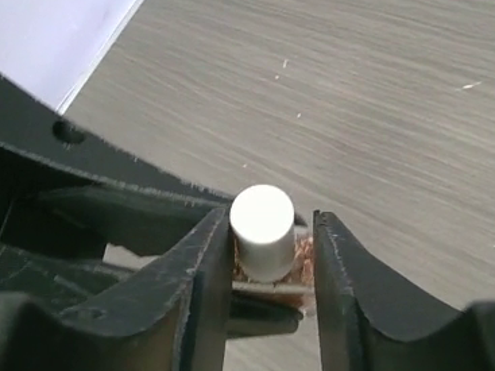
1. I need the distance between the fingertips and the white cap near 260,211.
0.9in
